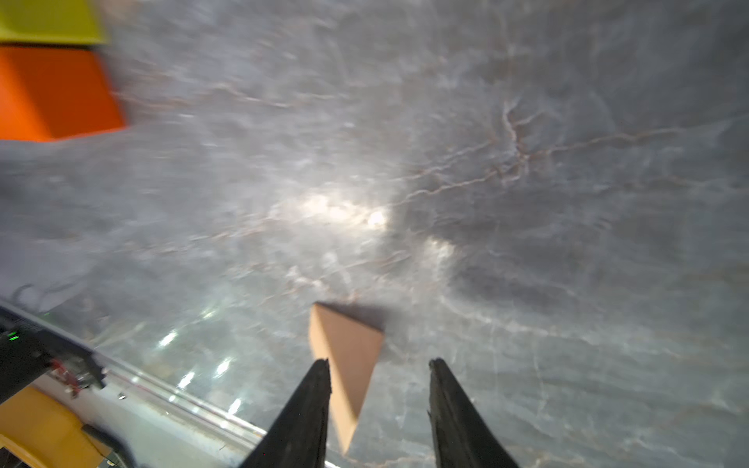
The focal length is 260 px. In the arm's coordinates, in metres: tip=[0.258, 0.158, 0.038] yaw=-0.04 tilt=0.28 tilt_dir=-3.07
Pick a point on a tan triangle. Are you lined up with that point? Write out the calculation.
Tan triangle: pixel (344, 342)
Spot straight below the gripper: (397, 306)
Error right in the image ≈ -0.023 m
Error up in the image ≈ -0.017 m
Image right, in the arm's axes = (cos(yaw), sin(yaw)) = (cos(-0.04), sin(-0.04)) = (0.999, -0.040)
Image up, in the arm's axes = (-sin(yaw), cos(yaw)) = (0.040, 0.999)
Move = error right × image right + error up × image up = -0.023 × (0.999, -0.040) + (-0.017) × (0.040, 0.999) = (-0.024, -0.016) m
Goal = tip + move = (0.258, 0.158) + (-0.024, -0.016) = (0.234, 0.142) m
Distance to move = √((-0.024)² + (-0.016)²) = 0.029 m
Lined up (within 0.02 m)? 0.029 ≥ 0.02, so no
